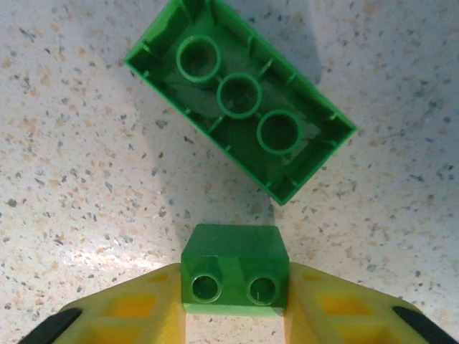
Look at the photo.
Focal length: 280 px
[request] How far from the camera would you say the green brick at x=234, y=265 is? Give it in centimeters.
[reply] 8.2 cm.
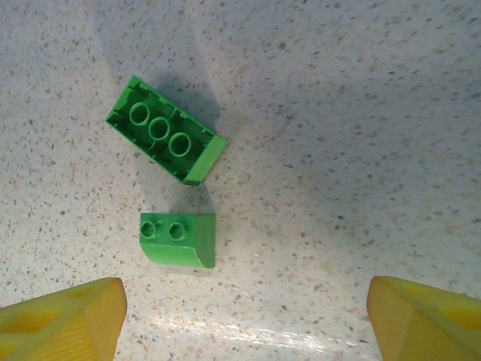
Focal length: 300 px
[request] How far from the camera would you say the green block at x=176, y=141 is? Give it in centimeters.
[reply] 16.2 cm.
